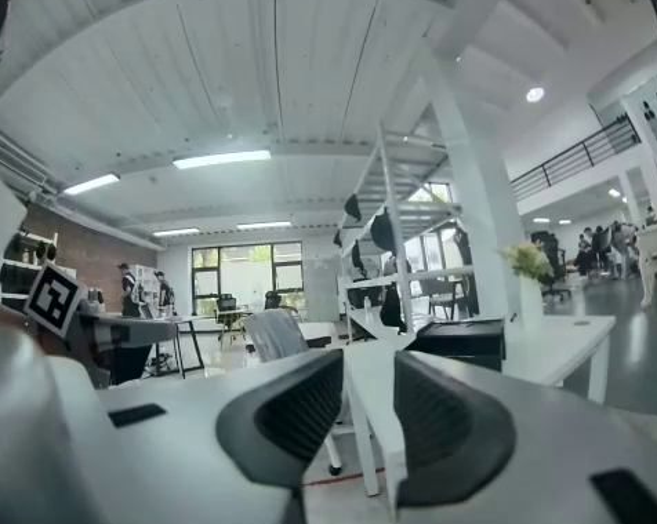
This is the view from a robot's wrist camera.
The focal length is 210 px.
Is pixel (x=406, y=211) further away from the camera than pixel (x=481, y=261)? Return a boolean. True
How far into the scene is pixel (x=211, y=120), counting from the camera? Roughly 2.00 m.
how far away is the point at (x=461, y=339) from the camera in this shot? Roughly 0.46 m.
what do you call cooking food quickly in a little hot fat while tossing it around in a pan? sautéing
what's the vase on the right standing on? a white table
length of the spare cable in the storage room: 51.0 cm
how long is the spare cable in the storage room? The spare cable is 51.0 cm long.
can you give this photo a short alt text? A wide-angle view from a gripper of a bright open workspace with white tables, chairs and people in the background.
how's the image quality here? bright but soft, with wide-angle distortion
